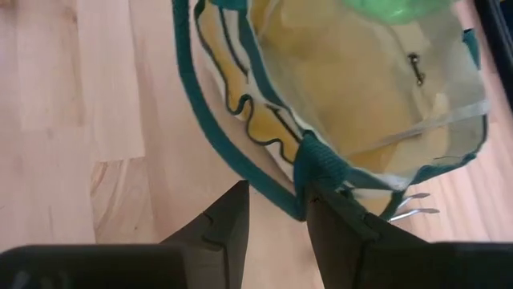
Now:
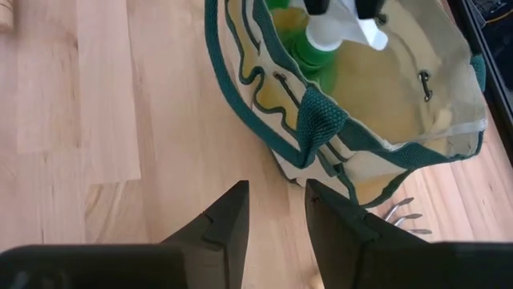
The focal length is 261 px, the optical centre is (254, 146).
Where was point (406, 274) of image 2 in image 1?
on the gripper
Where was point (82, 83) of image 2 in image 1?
[83, 60]
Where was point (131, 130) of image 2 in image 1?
[134, 107]
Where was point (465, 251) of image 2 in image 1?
on the gripper
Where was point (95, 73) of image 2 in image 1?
[96, 49]
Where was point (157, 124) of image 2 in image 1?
[160, 102]
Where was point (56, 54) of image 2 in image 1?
[55, 29]
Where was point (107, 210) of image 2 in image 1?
[113, 188]
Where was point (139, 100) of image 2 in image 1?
[141, 77]
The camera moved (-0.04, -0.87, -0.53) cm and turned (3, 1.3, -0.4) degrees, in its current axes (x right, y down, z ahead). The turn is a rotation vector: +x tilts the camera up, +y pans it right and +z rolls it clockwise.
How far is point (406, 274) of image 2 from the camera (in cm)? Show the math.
Match in image 1: it moves with the camera, so can't triangulate
Depth ≈ 4.8 cm
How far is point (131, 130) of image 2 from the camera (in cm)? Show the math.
Match in image 1: (134, 107)
Lens distortion: small
With the camera's turn undone = (134, 107) rotated by (-3, -1.3, 0.4) degrees = (128, 120)
Shift in y = 120 − 130 = -10 px
Pixels from centre = 120 − 146 = -26 px
Depth = (focal length × move down − pixels from centre × move ahead) / shift = (261 × (-0.87) − (-26) × (-0.53)) / (-10) = (-227.07 − 13.78) / (-10) = -240.85 / (-10) = 24.1 cm
